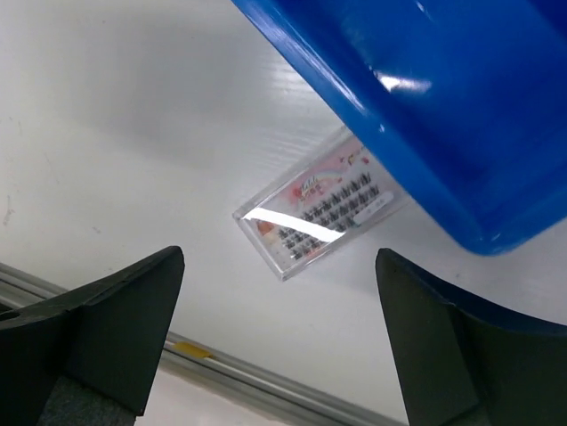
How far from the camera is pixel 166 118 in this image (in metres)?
0.267

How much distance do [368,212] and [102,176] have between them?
230mm

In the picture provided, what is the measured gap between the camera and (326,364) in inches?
11.06

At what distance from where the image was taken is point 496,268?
0.212 m

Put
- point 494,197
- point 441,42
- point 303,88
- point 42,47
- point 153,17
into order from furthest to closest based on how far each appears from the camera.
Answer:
point 42,47, point 153,17, point 303,88, point 441,42, point 494,197

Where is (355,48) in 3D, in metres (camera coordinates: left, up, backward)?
(-0.042, 0.096, -0.200)

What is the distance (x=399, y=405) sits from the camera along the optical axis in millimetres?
268

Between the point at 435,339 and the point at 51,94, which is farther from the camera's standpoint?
the point at 51,94

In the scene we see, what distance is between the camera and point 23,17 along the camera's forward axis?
28.8 cm

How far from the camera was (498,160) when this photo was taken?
190mm

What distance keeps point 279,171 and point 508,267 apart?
0.521 ft

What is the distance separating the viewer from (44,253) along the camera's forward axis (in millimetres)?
371

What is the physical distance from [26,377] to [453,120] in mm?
209

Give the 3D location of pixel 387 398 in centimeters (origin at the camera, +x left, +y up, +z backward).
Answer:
(-8.1, -14.5, -26.9)

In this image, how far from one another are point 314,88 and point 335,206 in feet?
0.365

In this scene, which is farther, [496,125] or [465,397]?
[496,125]

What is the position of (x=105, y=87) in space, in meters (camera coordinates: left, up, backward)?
(0.142, 0.100, -0.279)

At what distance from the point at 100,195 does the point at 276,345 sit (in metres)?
0.204

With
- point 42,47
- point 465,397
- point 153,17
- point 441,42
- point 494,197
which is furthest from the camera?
point 42,47

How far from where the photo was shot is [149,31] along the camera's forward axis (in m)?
0.250

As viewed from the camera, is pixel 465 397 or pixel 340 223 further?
pixel 340 223

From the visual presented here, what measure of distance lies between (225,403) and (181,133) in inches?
9.82

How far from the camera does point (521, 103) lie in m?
0.178
